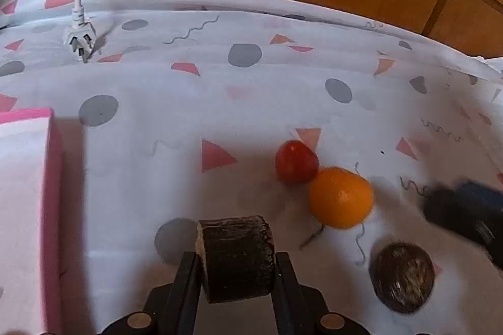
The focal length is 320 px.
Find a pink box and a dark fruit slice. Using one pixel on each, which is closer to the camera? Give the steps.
Pink box: at (52, 209), depth ≈ 14.1 cm
Dark fruit slice: at (236, 261), depth ≈ 10.6 cm
Compare the depths: 10.6 < 14.1
Answer: dark fruit slice
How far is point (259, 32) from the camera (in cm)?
32.2
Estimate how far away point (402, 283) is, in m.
0.149
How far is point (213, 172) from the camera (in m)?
0.195
